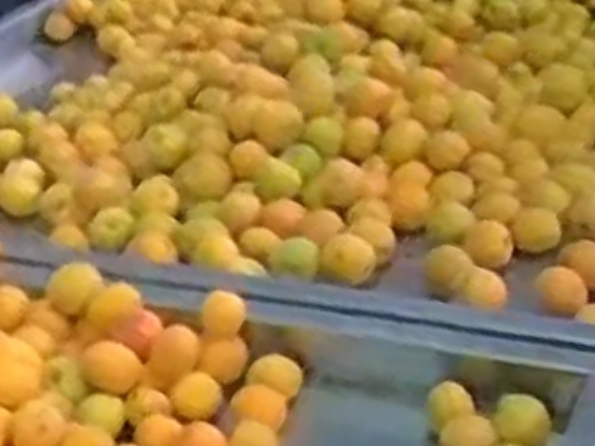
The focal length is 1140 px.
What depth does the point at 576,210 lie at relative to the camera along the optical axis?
3.396 feet

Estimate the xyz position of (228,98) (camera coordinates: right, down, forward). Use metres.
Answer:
(-0.071, -0.129, 1.215)

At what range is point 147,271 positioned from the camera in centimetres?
96.5

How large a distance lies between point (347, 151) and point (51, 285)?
1.105ft

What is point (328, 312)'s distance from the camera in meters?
0.893

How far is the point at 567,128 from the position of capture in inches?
46.50

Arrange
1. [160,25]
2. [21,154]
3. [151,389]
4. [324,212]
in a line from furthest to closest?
[160,25]
[21,154]
[324,212]
[151,389]

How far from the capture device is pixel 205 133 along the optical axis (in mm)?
1160

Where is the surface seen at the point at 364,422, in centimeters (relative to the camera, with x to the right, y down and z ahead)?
(5.1, 15.2, 85.7)

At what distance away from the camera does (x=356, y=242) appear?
1.015 m

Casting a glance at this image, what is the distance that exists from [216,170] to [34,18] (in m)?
0.699

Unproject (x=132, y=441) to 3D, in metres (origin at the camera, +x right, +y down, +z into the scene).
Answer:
(-0.120, 0.159, 0.830)

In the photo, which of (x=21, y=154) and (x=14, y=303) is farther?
(x=21, y=154)

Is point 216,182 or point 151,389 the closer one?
point 151,389

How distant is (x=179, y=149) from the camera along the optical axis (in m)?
1.150

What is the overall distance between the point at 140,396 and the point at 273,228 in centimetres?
26.2

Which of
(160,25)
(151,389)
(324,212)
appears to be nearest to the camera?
(151,389)

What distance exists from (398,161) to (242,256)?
0.677 ft

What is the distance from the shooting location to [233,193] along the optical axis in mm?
1094

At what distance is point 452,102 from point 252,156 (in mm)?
218

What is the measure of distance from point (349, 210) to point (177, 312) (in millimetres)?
236

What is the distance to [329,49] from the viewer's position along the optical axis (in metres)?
1.306

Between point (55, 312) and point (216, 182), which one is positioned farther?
point (216, 182)
